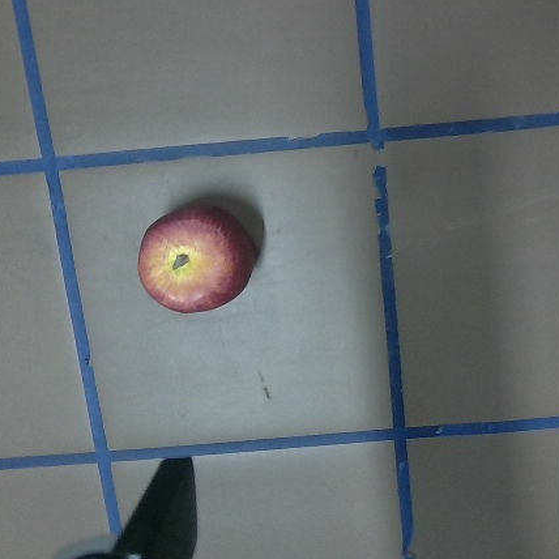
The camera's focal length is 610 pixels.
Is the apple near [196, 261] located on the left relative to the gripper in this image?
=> Yes
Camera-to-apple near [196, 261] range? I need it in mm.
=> The apple near [196, 261] appears at a camera distance of 398 mm.
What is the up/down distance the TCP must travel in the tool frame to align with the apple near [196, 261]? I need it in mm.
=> Seen from the wrist camera, the apple near [196, 261] sits off the gripper axis vertically, at 23 mm up.
